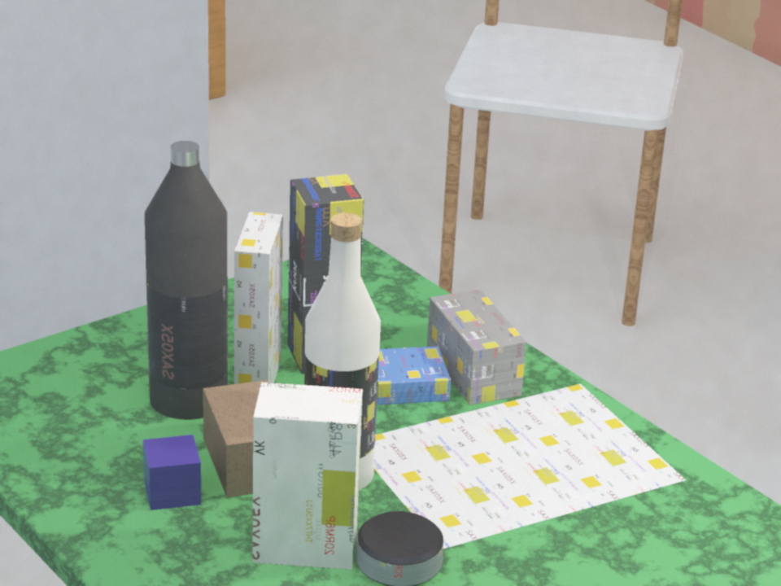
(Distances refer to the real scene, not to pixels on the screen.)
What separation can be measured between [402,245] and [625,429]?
192.1 centimetres

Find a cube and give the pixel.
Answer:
[172, 472]

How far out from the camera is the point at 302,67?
186.99 inches

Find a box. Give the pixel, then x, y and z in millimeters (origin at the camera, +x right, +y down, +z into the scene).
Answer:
(258, 299), at (-144, 7, 1950)

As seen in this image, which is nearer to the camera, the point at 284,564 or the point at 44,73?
the point at 284,564

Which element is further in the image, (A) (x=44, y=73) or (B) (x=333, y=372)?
(A) (x=44, y=73)

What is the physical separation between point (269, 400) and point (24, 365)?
47.5cm

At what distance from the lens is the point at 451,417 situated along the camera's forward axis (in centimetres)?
200.3

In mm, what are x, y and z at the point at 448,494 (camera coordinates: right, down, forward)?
(61, 211, 1874)

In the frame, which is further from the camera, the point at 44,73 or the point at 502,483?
the point at 44,73

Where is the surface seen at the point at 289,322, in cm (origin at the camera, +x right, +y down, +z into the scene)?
(-11.9, 3.5, 210.2)

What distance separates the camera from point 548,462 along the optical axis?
1933 millimetres

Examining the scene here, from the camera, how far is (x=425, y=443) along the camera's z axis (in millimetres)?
1954

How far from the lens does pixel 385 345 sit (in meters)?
2.13

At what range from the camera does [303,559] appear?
175.3cm

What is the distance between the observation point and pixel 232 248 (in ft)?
12.60

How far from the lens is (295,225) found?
201.5 centimetres

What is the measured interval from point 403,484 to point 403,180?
233.3 cm

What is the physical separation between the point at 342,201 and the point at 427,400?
9.73 inches
